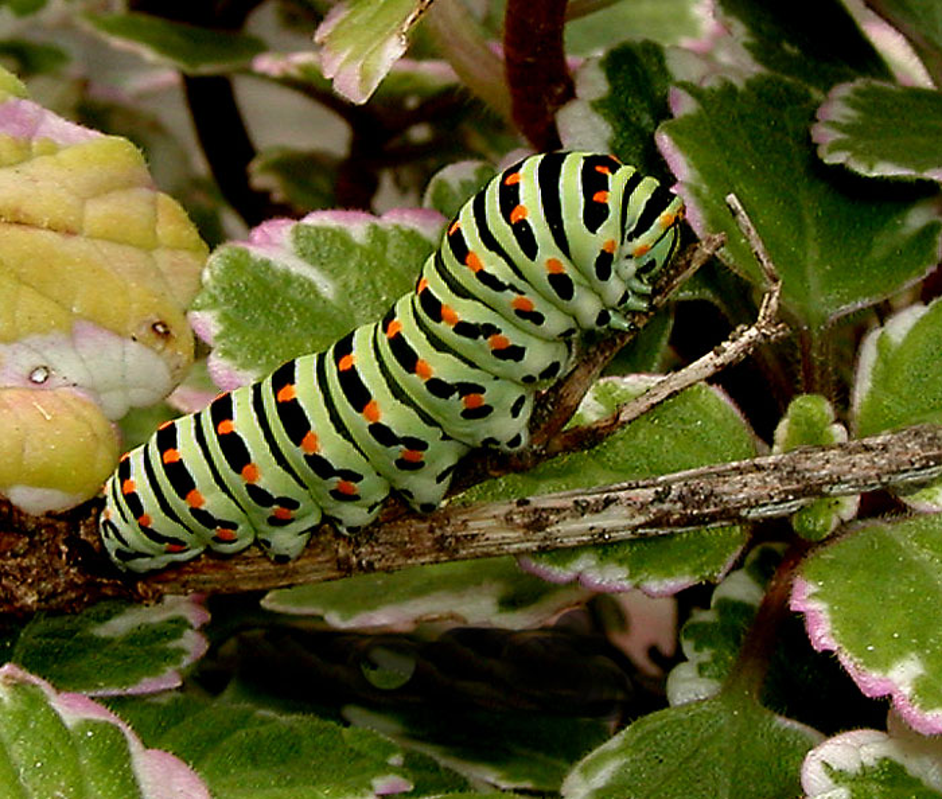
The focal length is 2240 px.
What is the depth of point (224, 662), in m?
0.157
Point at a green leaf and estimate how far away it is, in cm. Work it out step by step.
Pixel: (432, 596)
Endpoints: (263, 601), (588, 593)
Size in the image = √((588 − 263)² + (601 − 593)²) = 325 px
Physical size ≈ 2.1 cm
Depth = focal length × physical size ÷ size in the image = 2240 × 2.1 ÷ 325 = 14.5 cm
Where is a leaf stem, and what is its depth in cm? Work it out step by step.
Pixel: (766, 627)
Endpoints: (740, 693), (800, 540)
Size in the image = √((800 − 740)² + (693 − 540)²) = 164 px
Physical size ≈ 1.0 cm
Depth = focal length × physical size ÷ size in the image = 2240 × 1.0 ÷ 164 = 13.7 cm
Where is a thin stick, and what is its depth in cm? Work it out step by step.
Pixel: (703, 363)
Endpoints: (547, 452), (778, 275)
Size in the image = √((778 − 547)² + (452 − 275)²) = 291 px
Physical size ≈ 1.6 cm
Depth = focal length × physical size ÷ size in the image = 2240 × 1.6 ÷ 291 = 12.3 cm
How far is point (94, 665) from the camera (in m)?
0.135
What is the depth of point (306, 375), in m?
0.132
